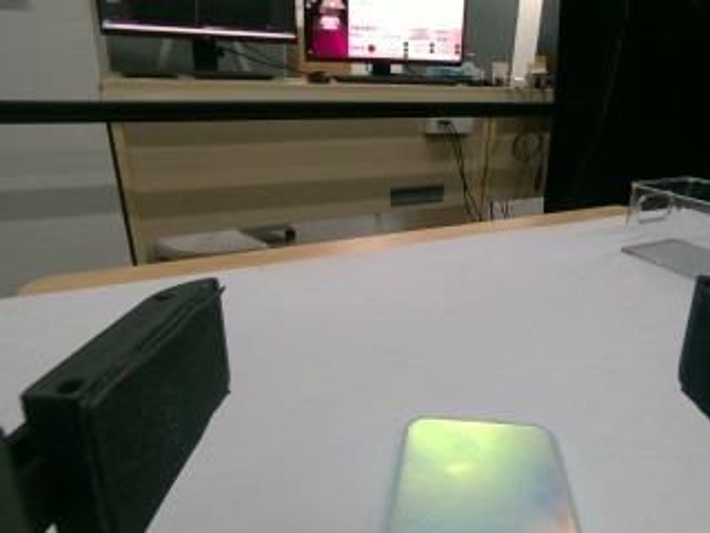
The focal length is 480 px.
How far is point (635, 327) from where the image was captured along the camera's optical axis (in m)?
0.337

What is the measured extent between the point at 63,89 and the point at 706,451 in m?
1.368

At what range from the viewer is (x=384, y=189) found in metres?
1.617

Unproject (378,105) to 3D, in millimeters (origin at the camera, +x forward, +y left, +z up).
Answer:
(1172, -59, 392)

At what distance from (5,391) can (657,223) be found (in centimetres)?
54.6

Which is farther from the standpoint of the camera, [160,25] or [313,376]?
[160,25]

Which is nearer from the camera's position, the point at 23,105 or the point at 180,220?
the point at 23,105

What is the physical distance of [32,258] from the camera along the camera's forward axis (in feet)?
4.234

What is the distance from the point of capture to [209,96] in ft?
4.364

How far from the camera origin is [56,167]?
1.235 metres

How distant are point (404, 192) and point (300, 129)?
0.415 m

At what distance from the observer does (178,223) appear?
1.424 m

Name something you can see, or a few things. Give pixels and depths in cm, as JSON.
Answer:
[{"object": "phone", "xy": [482, 476], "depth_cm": 21.5}]

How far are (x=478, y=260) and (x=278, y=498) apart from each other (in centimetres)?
31.4

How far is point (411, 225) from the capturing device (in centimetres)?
187.9

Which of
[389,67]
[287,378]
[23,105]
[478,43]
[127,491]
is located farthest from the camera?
[478,43]

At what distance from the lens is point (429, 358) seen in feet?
1.005

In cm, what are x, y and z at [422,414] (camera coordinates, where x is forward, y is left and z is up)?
(25.7, -3.7, -7.9)
